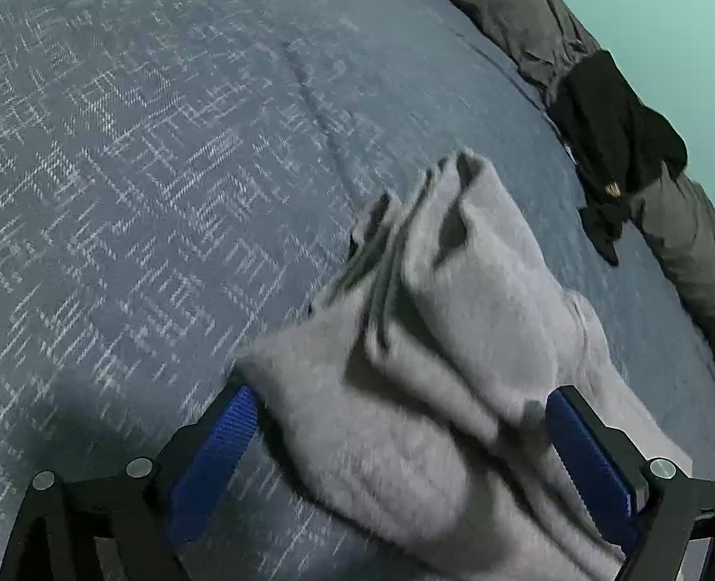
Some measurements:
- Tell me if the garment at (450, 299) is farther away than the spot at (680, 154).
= No
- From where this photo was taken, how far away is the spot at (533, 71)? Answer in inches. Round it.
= 24
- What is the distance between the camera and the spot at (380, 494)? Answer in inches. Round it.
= 4
